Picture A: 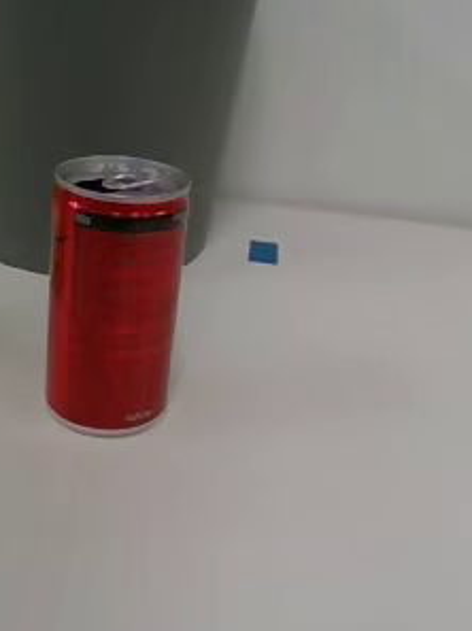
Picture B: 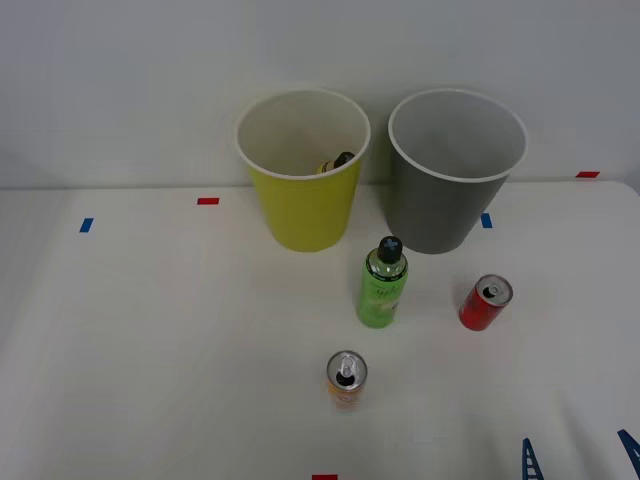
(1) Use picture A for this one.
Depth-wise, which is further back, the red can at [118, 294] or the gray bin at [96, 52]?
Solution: The gray bin
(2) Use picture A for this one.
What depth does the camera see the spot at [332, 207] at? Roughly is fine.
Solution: 0.66 meters
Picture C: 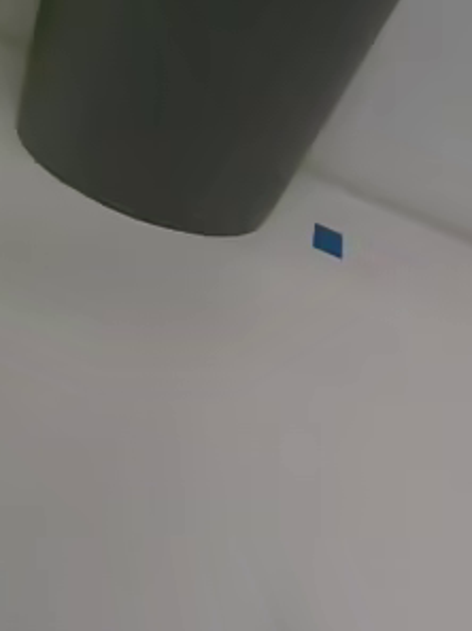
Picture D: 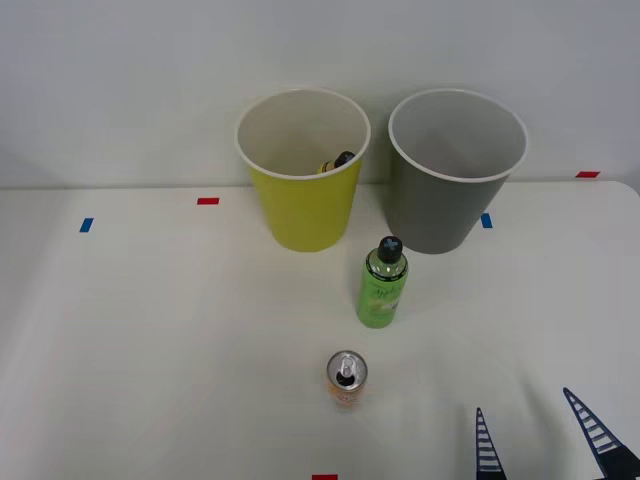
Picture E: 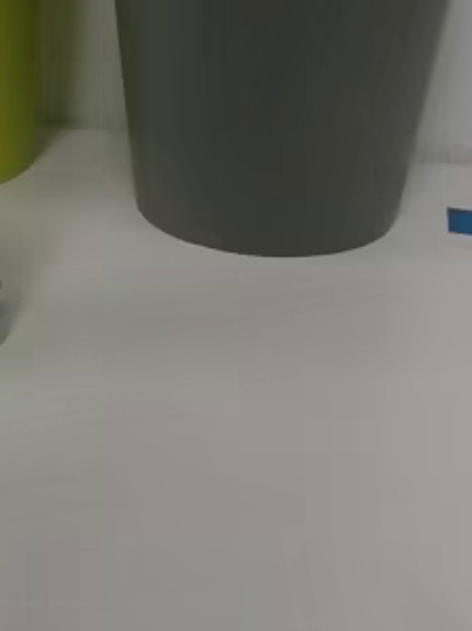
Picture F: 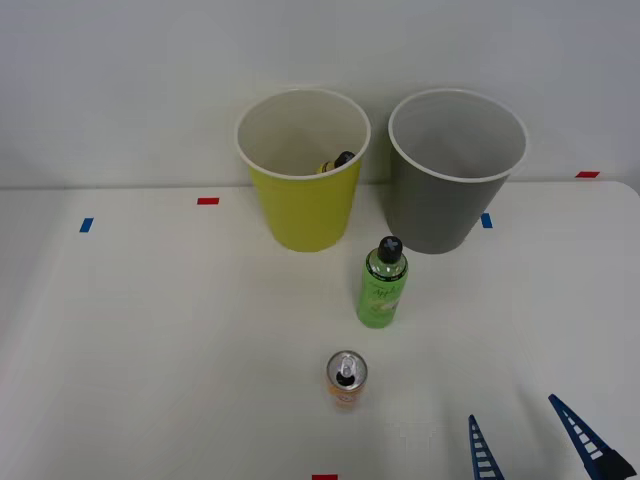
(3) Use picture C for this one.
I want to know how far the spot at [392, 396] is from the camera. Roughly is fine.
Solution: 0.38 meters
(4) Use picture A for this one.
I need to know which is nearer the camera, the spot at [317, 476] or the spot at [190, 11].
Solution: The spot at [317, 476]
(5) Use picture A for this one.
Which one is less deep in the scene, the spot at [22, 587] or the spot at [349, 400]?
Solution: The spot at [22, 587]
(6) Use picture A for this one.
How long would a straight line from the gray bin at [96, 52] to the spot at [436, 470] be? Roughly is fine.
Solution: 0.26 meters
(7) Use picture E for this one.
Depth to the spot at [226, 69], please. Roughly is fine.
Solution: 0.39 meters
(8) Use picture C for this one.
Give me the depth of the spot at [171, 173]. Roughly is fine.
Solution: 0.41 meters
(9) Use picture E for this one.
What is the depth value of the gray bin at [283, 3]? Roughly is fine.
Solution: 0.36 meters
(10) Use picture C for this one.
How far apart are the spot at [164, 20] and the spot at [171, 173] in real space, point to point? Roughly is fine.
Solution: 0.07 meters
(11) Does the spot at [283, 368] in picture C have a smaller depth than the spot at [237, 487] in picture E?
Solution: No
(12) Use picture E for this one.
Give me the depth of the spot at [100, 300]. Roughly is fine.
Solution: 0.39 meters
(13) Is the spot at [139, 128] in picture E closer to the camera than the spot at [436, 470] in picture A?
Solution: No
